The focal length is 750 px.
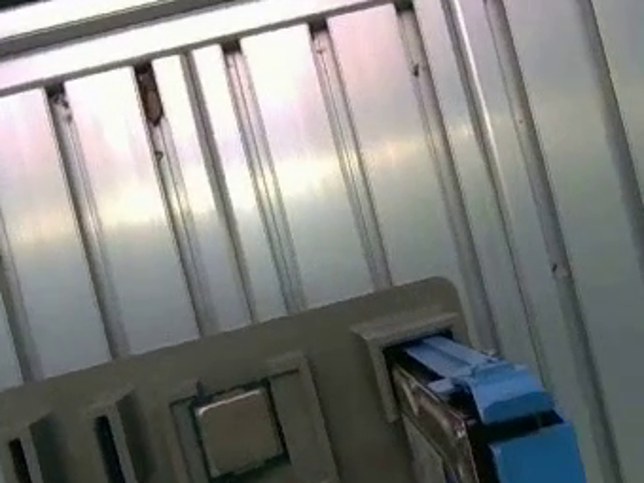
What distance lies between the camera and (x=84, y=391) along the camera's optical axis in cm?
31.7

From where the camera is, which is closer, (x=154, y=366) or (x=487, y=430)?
(x=487, y=430)

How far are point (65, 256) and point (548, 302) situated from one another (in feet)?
0.705

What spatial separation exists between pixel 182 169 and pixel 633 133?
20.3cm

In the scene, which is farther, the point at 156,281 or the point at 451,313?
the point at 156,281

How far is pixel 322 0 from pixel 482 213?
0.118m

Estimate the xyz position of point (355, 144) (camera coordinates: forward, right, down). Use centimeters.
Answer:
(33.8, 1.5, -4.3)

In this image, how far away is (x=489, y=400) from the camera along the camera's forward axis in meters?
0.171

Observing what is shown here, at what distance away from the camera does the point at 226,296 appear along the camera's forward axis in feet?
1.081

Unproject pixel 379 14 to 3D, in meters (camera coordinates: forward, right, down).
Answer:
(0.338, 0.026, -0.101)

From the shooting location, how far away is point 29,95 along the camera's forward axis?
1.080 feet

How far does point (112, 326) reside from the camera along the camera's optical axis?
0.329 meters

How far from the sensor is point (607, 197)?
1.115 ft

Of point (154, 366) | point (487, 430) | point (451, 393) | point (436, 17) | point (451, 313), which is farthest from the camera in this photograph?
point (436, 17)

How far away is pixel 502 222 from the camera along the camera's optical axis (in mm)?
339

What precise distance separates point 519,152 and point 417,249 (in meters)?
0.064

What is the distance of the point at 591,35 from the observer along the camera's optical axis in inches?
13.58

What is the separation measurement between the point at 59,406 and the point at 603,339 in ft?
0.789

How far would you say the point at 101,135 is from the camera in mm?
330

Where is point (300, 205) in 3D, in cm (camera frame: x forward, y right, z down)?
(33.3, -1.0, -1.6)

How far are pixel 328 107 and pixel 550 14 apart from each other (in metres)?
0.109

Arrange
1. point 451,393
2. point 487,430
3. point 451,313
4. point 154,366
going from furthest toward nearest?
point 154,366 → point 451,313 → point 451,393 → point 487,430

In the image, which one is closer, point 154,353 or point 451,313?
point 451,313
